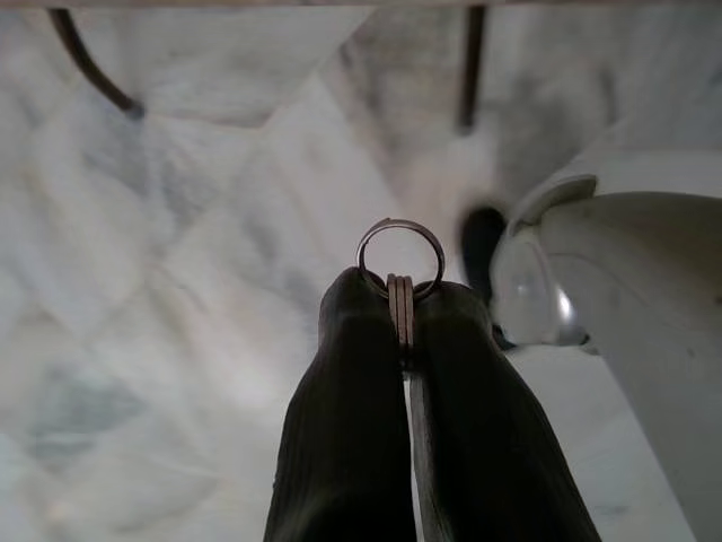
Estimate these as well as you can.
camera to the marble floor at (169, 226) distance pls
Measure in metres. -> 0.715 metres.
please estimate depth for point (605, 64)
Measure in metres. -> 0.586 metres.
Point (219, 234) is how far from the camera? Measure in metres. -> 0.700 metres.
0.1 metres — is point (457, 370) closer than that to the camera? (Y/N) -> Y.
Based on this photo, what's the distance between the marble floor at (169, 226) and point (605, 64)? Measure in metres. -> 0.656 metres.
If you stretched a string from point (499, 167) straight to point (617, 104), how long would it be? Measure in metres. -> 0.167 metres.
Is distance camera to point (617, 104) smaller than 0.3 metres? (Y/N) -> N.
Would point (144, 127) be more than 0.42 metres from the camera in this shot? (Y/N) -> Y.
